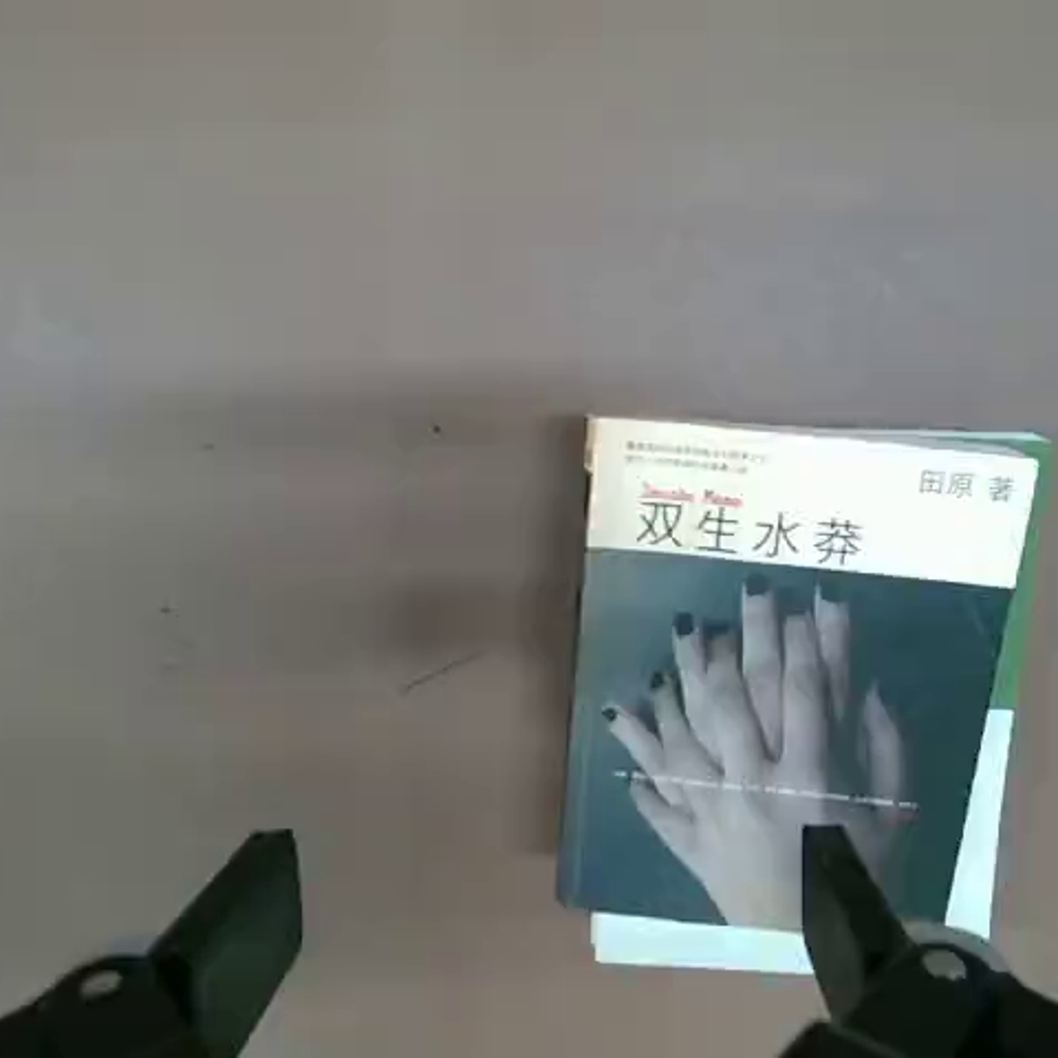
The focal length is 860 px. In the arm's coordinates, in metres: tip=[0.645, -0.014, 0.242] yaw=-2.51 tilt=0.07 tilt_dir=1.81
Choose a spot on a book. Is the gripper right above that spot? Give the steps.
Book: at (805, 605)
Going straight down, the gripper lands at: (596, 587)
Offset right in the picture ≈ 0.081 m
Offset up in the picture ≈ -0.007 m
Picture right, in the arm's axes = (cos(yaw), sin(yaw)) = (cos(-2.51), sin(-2.51)) = (-0.807, -0.590)
Picture up, in the arm's axes = (-sin(yaw), cos(yaw)) = (0.590, -0.807)
Move = offset right × picture right + offset up × picture up = 0.081 × (-0.807, -0.590) + (-0.007) × (0.590, -0.807) = (-0.069, -0.042) m
Goal = tip + move = (0.645, -0.014) + (-0.069, -0.042) = (0.576, -0.056) m
Length of the move = √((-0.069)² + (-0.042)²) = 0.081 m
Lined up (within 0.02 m)? 0.081 ≥ 0.02, so no
